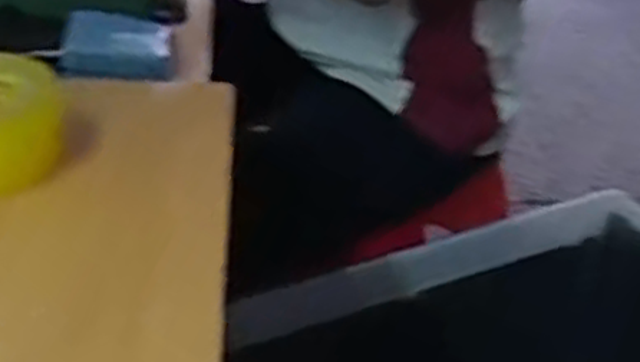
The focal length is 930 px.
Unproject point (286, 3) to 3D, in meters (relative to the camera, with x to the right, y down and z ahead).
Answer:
(-0.041, -0.216, 1.138)

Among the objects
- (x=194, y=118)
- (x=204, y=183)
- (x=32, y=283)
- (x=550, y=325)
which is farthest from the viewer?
(x=550, y=325)

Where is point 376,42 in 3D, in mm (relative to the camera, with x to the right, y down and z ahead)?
(64, -156, 1049)

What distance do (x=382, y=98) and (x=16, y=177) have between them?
58.1 centimetres

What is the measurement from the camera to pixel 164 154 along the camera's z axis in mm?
613

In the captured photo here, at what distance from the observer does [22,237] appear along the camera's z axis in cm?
53.7

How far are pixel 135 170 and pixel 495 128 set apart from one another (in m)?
0.60

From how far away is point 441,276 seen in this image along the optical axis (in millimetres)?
1163

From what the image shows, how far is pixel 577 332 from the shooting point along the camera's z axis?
48.54 inches

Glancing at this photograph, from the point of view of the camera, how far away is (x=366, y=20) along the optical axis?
1.04 metres

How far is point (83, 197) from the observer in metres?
0.57

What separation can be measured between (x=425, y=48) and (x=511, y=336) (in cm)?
42.3

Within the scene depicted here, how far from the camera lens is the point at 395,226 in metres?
1.36

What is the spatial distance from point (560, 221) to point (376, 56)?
1.146 feet

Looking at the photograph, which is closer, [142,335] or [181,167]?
[142,335]

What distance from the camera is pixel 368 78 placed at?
1082mm

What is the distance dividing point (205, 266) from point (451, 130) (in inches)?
25.66

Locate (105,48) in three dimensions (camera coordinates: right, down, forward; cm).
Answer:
(-17.9, -11.0, 78.1)

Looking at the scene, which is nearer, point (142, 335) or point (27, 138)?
point (142, 335)

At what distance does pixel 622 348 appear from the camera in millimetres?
1223

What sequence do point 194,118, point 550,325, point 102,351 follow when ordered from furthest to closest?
point 550,325
point 194,118
point 102,351

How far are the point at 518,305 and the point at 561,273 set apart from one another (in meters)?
0.07
